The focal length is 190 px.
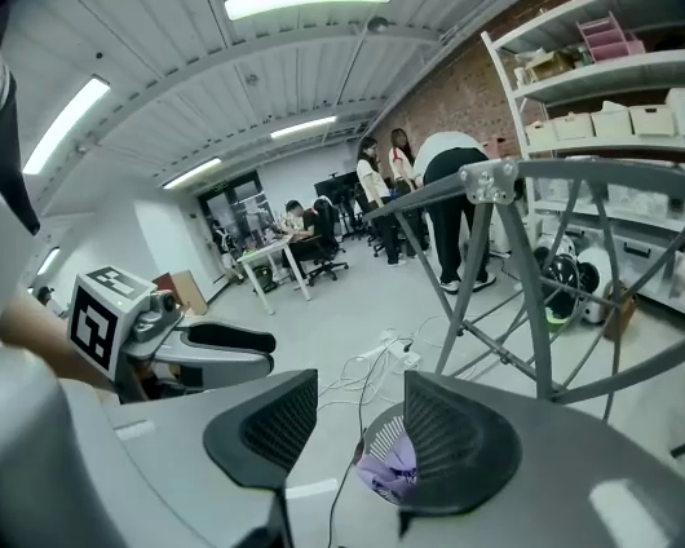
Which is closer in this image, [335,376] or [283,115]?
[335,376]

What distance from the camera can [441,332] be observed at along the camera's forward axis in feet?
3.619

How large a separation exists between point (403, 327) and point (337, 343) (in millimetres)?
492

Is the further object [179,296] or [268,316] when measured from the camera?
[179,296]

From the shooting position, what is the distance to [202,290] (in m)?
3.781

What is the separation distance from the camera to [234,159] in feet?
11.978

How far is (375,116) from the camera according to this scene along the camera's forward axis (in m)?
3.556

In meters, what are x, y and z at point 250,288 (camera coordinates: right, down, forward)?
(-1.901, 0.300, 3.841)

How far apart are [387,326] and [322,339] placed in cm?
52.2

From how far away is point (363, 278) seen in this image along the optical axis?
7.728 feet

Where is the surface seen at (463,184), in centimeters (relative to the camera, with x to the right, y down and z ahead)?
(17.0, -13.0, 23.5)

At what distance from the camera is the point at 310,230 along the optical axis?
101.82 inches

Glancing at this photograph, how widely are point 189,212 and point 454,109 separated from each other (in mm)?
5649

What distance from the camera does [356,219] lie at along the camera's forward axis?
4746mm

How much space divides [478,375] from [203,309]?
421.0 cm

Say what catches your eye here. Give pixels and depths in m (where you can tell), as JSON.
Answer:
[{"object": "basket", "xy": [385, 441], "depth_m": 0.515}, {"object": "garment", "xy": [385, 472]}]

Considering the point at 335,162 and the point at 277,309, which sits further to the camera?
the point at 335,162

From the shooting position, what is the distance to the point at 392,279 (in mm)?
2068
